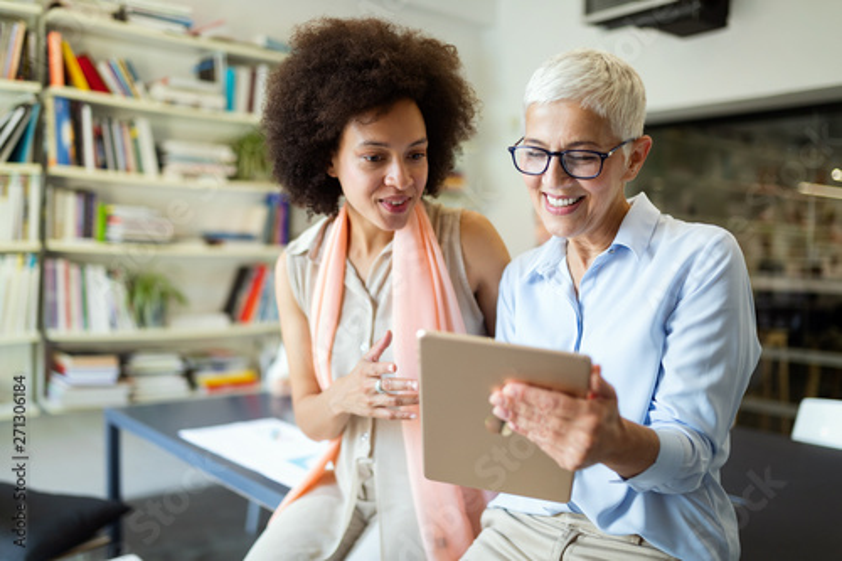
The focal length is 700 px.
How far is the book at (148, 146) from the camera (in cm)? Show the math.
Edges: (141, 117), (151, 176)
Physical span ≈ 29.6 cm
Span in pixels = √((151 - 141)² + (176 - 117)²) = 60 px
Distance = focal length · physical span / span in pixels = 700 · 29.6 / 60 = 345.3 cm
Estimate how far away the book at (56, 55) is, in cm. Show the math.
Edges: (54, 30), (56, 86)
Physical span ≈ 25.0 cm
Span in pixels = √((56 - 54)² + (86 - 30)²) = 56 px
Distance = focal length · physical span / span in pixels = 700 · 25.0 / 56 = 312.5 cm
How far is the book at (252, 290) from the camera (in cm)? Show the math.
Edges: (262, 264), (243, 323)
Physical span ≈ 34.6 cm
Span in pixels = √((262 - 243)² + (323 - 264)²) = 62 px
Distance = focal length · physical span / span in pixels = 700 · 34.6 / 62 = 390.6 cm
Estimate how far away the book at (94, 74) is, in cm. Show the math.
Edges: (80, 54), (103, 92)
Physical span ≈ 21.1 cm
Span in pixels = √((103 - 80)² + (92 - 54)²) = 44 px
Distance = focal length · physical span / span in pixels = 700 · 21.1 / 44 = 335.7 cm
